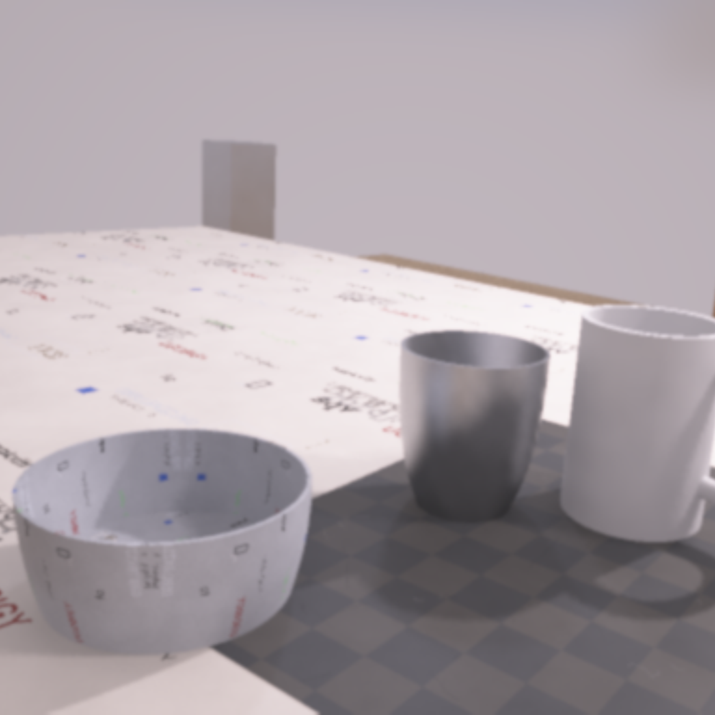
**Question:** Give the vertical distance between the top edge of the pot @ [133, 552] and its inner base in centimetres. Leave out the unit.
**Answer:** 3.6

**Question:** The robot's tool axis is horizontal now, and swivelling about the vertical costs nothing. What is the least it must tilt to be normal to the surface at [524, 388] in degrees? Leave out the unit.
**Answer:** 1

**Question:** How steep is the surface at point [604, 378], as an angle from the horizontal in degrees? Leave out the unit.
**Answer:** 90

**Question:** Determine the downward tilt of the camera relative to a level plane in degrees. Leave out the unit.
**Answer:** 15

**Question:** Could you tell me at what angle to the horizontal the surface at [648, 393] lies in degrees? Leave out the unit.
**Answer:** 90

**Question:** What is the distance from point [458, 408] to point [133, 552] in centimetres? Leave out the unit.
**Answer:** 15.2

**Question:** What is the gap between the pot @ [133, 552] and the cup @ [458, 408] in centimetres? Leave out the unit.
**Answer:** 6.1

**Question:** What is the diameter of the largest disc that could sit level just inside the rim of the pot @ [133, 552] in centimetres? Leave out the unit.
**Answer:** 10.2

